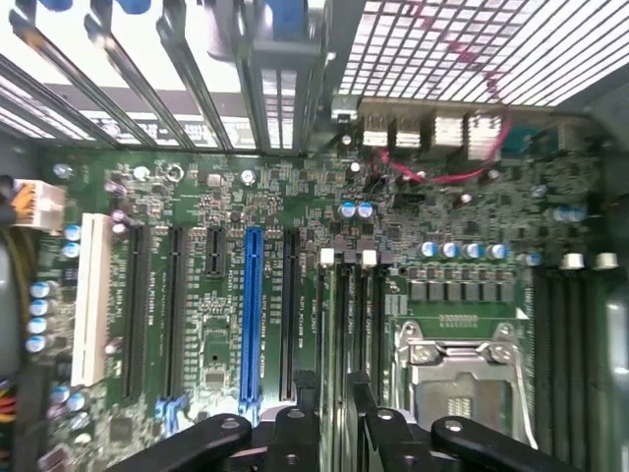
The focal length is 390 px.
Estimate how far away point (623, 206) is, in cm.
21.5
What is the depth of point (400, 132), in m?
0.207
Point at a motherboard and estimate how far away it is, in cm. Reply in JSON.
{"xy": [203, 279], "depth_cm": 21.1}
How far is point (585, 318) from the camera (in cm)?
22.1
